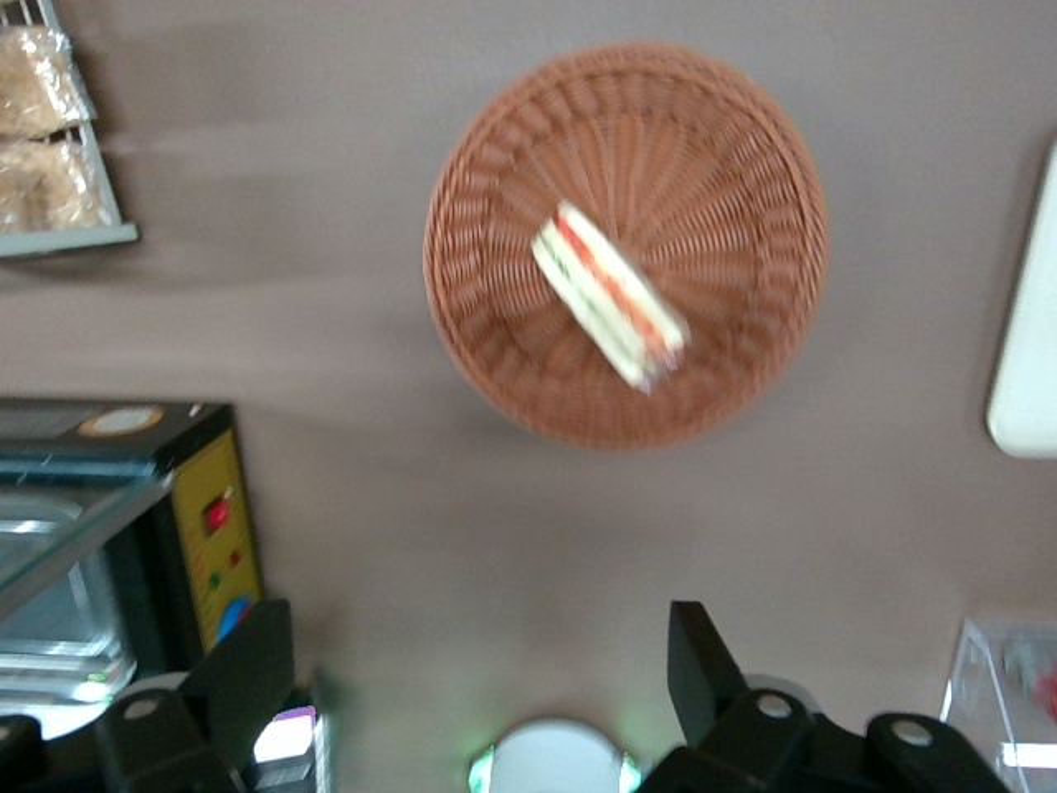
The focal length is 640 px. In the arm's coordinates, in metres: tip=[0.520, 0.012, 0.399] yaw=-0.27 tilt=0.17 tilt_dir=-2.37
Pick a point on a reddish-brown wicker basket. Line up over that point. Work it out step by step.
Reddish-brown wicker basket: pixel (658, 139)
Spot straight below the gripper: (554, 325)
Error right in the image ≈ 0.078 m
Error up in the image ≈ 0.142 m
Image right, in the arm's axes = (cos(yaw), sin(yaw)) = (cos(-0.27), sin(-0.27)) = (0.964, -0.267)
Image up, in the arm's axes = (-sin(yaw), cos(yaw)) = (0.267, 0.964)
Move = error right * image right + error up * image up = 0.078 * (0.964, -0.267) + 0.142 * (0.267, 0.964) = (0.113, 0.116) m
Target = tip + move = (0.520, 0.012) + (0.113, 0.116) = (0.633, 0.128) m
Length of the move = sqrt(0.113^2 + 0.116^2) = 0.162 m
Lined up already (within 0.02 m)? 0.162 >= 0.02, so no
